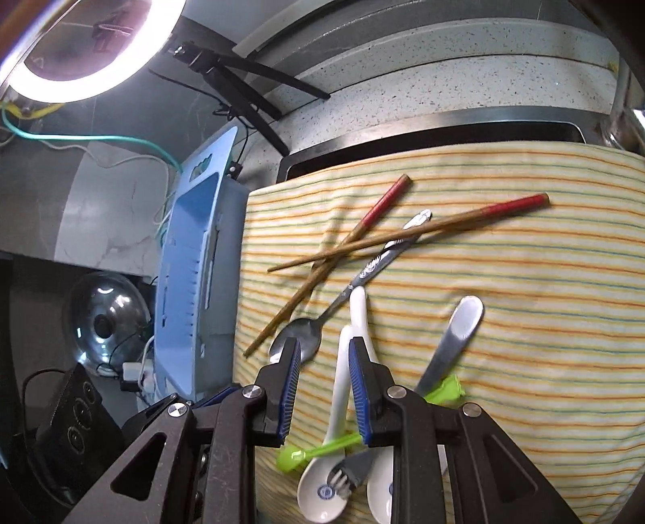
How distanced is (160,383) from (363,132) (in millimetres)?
452

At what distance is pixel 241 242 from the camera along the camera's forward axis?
27.4 cm

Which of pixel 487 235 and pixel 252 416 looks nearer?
pixel 252 416

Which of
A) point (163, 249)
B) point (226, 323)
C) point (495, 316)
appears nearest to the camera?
point (495, 316)

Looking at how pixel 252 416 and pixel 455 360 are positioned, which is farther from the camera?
pixel 455 360

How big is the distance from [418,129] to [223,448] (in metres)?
0.263

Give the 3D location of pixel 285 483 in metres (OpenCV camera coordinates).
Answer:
(-0.038, 0.202, 0.184)

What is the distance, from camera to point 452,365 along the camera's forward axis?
126mm

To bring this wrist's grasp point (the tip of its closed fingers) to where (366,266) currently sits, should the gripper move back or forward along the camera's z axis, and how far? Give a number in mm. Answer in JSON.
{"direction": "forward", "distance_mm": 43}

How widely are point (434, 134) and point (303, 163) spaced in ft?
0.526

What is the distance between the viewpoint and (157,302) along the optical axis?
0.332 meters

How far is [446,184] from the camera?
14.1 cm

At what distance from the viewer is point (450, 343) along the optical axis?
0.129 meters

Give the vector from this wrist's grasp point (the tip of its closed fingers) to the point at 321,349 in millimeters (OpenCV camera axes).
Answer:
(-4, 17, 59)

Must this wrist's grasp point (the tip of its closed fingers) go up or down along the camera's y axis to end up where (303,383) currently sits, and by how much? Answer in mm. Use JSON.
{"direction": "down", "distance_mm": 49}

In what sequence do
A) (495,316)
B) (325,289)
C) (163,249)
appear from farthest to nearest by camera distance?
(163,249) > (325,289) > (495,316)

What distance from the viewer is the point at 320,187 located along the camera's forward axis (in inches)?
8.07

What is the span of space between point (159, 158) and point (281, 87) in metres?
0.404

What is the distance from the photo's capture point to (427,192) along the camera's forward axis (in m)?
0.150

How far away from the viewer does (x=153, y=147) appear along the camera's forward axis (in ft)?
0.918

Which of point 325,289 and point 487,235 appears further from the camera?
point 325,289

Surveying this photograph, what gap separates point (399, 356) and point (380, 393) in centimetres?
7.5

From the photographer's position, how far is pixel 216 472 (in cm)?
4.5

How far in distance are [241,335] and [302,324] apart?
9.0 centimetres

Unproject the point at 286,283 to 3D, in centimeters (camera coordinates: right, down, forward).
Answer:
(-3.4, 0.3, 21.9)

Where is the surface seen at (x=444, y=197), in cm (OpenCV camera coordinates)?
(7.8, -5.4, 14.3)

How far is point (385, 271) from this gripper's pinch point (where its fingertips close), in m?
0.067
